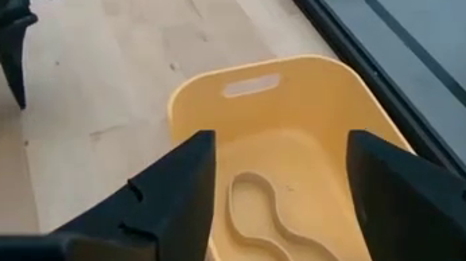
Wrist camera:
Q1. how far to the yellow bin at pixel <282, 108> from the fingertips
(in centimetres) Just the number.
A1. 24.1

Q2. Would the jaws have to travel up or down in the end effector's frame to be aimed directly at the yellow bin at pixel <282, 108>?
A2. down

